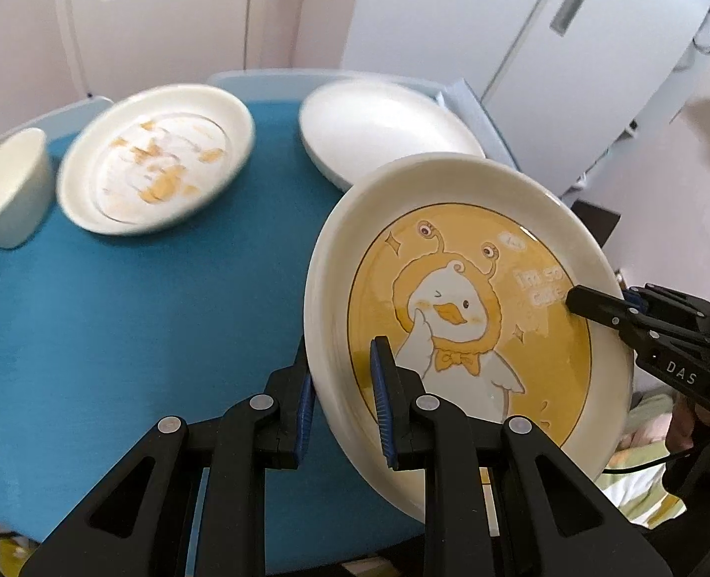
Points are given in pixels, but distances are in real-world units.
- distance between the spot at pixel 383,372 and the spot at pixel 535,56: 626 mm
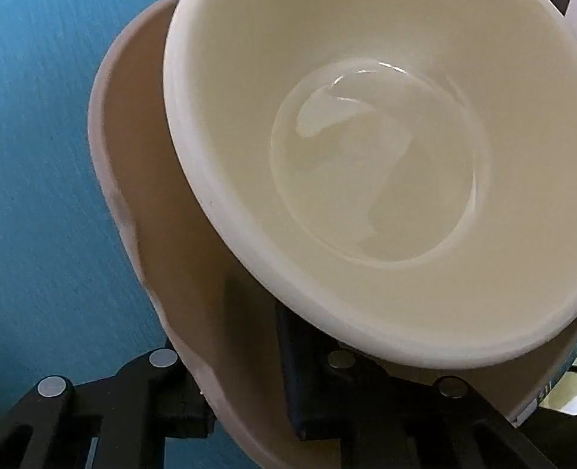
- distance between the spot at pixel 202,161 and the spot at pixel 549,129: 117 mm
